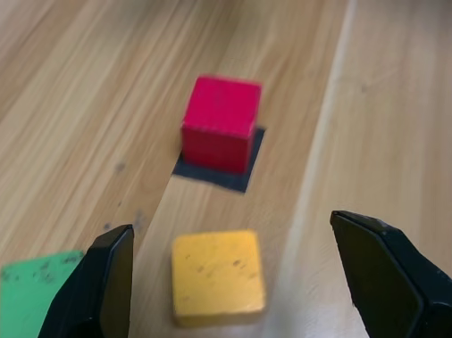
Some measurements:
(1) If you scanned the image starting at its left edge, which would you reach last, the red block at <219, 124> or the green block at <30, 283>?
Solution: the red block
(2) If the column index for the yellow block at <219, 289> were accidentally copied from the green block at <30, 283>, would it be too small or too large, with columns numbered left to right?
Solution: too small
